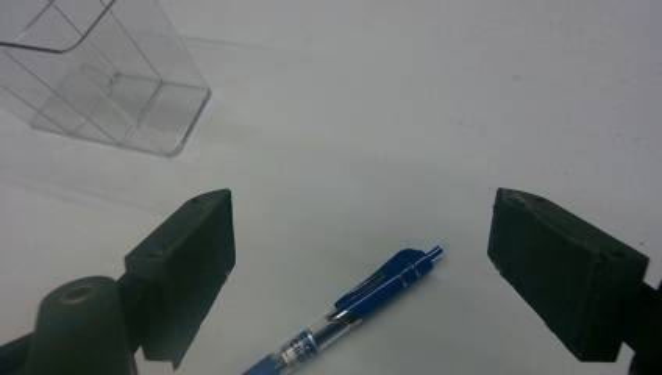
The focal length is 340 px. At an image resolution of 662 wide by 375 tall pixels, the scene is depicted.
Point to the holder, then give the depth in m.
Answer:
(102,77), 0.157 m

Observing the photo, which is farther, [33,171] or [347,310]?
[33,171]

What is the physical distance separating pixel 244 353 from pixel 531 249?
0.448 ft

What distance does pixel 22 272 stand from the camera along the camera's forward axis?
194mm

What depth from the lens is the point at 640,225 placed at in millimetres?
166

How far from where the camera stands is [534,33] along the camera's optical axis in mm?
228

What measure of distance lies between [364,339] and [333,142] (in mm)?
111

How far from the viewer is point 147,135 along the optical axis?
0.649 feet

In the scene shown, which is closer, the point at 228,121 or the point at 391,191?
the point at 391,191

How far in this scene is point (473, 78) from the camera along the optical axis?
218 millimetres

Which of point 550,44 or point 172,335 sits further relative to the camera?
point 550,44

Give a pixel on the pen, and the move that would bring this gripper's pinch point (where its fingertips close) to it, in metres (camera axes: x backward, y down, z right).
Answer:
(367, 305), offset (-0.043, 0.048, 0.008)

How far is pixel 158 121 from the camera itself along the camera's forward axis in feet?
0.658

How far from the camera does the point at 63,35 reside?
0.175 m

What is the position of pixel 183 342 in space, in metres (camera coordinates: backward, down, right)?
(-0.071, 0.033, -0.031)

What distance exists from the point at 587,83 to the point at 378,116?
0.423 feet

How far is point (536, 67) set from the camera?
0.215 metres

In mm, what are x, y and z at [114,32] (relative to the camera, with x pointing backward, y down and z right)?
(-157, -72, -100)

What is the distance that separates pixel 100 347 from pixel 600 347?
0.087 meters
